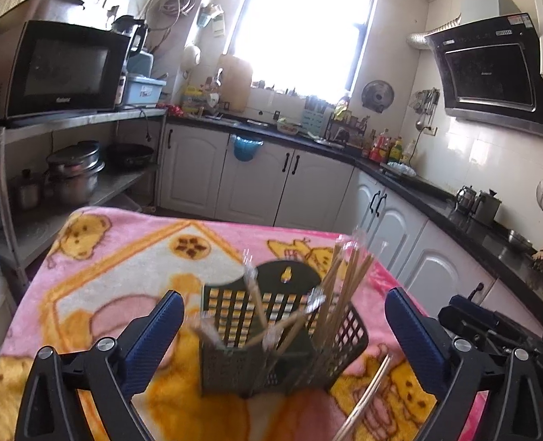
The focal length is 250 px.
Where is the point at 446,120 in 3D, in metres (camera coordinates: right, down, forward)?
(1.242, -0.729, 1.349)

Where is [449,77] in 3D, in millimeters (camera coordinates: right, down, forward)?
(1128, -934, 1081)

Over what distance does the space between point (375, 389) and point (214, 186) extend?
1.469 metres

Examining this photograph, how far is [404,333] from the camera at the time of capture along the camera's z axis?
0.272 ft

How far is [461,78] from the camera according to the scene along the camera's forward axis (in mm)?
974

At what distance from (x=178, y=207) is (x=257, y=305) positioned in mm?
1573

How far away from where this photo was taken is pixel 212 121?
1412mm

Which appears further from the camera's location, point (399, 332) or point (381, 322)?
point (381, 322)

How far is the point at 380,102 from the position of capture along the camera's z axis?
181.4 centimetres

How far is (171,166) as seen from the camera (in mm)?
1497

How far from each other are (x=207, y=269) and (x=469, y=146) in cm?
160.0

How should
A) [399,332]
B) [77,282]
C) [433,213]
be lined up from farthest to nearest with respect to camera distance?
[433,213]
[77,282]
[399,332]

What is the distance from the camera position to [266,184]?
1.571 meters

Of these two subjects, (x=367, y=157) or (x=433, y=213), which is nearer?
(x=433, y=213)

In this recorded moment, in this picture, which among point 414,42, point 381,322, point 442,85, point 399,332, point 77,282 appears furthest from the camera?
point 414,42

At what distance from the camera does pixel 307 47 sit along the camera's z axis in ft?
5.746

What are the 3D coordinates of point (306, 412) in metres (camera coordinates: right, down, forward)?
(0.040, 0.235, 0.235)

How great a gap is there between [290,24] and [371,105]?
1014 mm

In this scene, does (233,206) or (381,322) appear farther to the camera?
(233,206)

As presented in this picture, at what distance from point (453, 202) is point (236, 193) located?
4.374 ft

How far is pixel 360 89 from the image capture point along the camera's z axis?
180.2 cm

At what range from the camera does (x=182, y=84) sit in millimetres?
1639

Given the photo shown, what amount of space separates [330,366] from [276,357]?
7.9 centimetres
